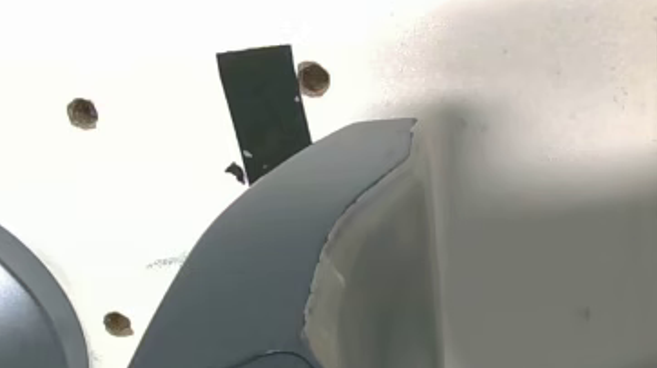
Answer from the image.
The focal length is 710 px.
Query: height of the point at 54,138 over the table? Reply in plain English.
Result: Measured up from the table, the point at 54,138 is at 0.0 cm.
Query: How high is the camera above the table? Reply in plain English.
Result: The lens's height over the table is 17.9 cm.
